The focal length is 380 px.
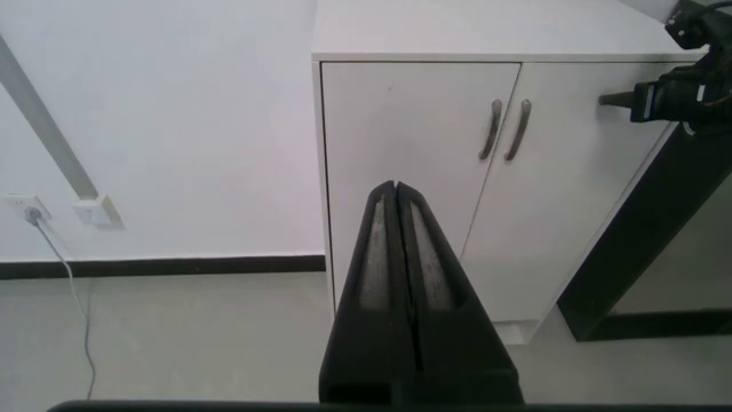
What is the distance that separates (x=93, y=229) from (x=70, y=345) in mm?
309

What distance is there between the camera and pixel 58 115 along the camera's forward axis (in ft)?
2.523

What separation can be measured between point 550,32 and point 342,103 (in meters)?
0.298

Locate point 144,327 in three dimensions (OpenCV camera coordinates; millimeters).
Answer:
(-599, 321, 1021)

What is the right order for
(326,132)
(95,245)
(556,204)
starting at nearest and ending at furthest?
(326,132) → (556,204) → (95,245)

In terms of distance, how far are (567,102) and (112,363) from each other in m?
1.155

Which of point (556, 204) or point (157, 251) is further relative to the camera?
point (157, 251)

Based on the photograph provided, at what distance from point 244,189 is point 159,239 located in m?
0.319

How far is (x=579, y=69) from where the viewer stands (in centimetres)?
47.0

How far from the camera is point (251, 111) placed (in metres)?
0.787

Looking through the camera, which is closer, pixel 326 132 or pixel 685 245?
pixel 326 132

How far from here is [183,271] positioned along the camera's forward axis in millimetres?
1124

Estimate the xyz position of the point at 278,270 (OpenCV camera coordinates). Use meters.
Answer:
(-0.262, 0.184, 1.147)

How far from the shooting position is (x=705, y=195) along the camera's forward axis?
645mm

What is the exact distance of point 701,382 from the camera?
0.987 metres

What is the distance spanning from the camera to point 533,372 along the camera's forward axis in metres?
0.978

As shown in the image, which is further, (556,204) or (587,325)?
(587,325)

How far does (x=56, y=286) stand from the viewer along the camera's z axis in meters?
1.103

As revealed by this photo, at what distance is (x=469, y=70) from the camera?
455mm

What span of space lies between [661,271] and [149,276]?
134.2cm

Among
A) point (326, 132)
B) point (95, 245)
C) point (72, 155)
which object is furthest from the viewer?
point (95, 245)

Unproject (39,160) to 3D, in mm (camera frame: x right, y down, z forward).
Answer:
(-731, -110, 843)

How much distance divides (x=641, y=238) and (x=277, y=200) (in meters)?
0.825
